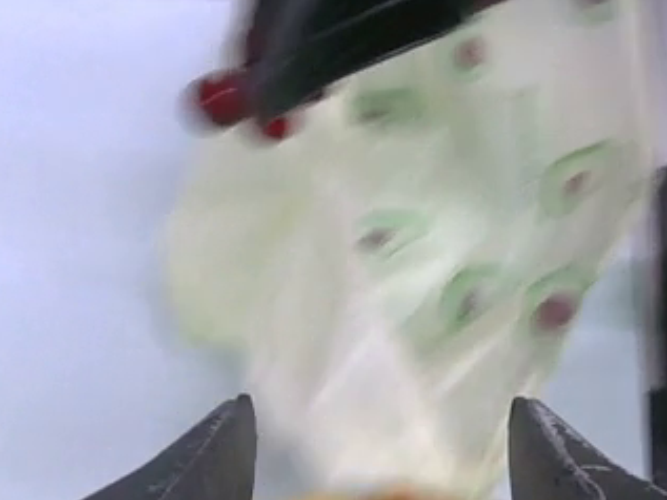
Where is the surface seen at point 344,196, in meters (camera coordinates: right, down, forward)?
(0.007, -0.036, 0.541)

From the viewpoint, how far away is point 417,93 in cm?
54.4

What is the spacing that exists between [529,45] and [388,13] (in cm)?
19.7

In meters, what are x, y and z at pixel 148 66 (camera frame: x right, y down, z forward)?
(-0.136, -0.136, 0.627)

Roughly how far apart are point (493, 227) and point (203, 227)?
0.190m

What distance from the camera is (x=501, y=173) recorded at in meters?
0.506

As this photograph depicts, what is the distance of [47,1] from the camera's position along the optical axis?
0.661m

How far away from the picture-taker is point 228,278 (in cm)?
53.3

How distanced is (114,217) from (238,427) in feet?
1.475

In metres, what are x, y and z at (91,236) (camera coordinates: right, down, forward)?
(-0.159, -0.009, 0.554)

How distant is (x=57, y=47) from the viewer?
63.7cm

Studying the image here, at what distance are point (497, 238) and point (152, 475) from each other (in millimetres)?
424

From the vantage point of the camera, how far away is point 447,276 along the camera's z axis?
1.687 feet

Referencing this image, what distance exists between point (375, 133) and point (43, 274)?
23.8 centimetres

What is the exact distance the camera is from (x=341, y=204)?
0.536m

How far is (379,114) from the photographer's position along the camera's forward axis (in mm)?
563

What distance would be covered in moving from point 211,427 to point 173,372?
38.6 cm

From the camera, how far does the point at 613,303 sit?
523mm
